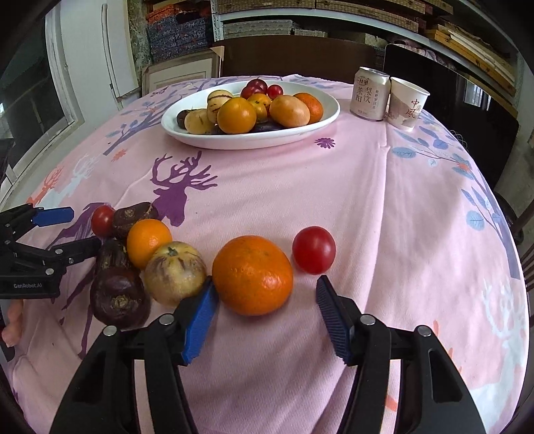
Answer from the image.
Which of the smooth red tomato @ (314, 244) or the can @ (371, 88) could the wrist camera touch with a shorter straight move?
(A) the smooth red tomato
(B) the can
A
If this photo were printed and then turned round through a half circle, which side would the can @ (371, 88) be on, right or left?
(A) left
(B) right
A
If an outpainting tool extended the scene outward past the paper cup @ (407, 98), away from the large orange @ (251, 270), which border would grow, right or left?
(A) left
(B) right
B
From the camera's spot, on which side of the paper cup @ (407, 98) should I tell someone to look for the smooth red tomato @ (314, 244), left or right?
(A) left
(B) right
A
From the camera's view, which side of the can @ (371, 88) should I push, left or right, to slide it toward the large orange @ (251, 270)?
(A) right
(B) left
A
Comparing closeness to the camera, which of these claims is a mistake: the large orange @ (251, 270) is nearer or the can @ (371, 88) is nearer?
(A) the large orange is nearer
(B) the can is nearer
B
